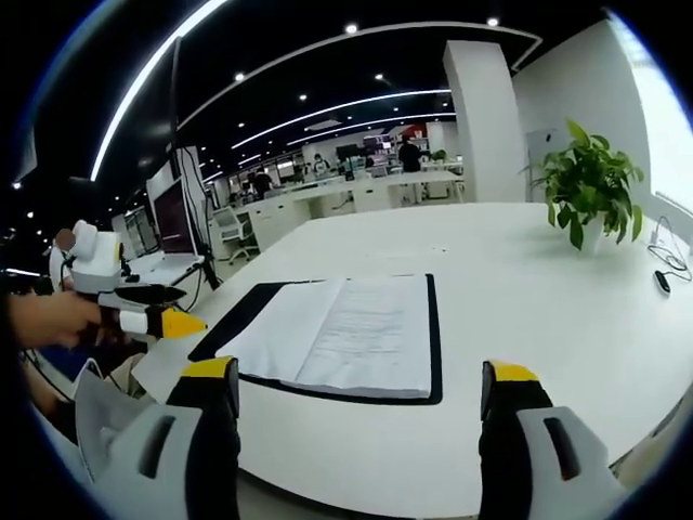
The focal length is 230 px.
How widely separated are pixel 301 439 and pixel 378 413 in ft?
0.33

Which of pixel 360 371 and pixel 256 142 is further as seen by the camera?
pixel 256 142

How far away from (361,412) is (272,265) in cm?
62.1

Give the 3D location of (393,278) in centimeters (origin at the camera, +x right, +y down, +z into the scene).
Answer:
(8.4, 2.9, 50.1)

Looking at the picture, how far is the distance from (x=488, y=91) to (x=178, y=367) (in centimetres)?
329.7

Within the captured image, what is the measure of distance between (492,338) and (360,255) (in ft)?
1.52

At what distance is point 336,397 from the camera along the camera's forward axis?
267 mm

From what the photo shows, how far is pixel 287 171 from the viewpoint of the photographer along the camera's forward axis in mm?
5771

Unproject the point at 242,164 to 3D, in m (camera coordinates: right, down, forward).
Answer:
(-3.146, -2.823, 5.327)

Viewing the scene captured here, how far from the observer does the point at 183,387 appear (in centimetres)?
8.8

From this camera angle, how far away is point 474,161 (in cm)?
222.6

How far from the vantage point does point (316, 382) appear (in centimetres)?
27.9

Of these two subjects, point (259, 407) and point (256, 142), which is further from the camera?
point (256, 142)

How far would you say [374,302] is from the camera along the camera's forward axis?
429mm

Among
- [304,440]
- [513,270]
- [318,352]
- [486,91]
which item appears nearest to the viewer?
[304,440]

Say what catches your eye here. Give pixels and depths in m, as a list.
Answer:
- folder [433, 348]: 0.308 m

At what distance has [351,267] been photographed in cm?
61.8

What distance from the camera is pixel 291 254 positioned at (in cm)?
82.1
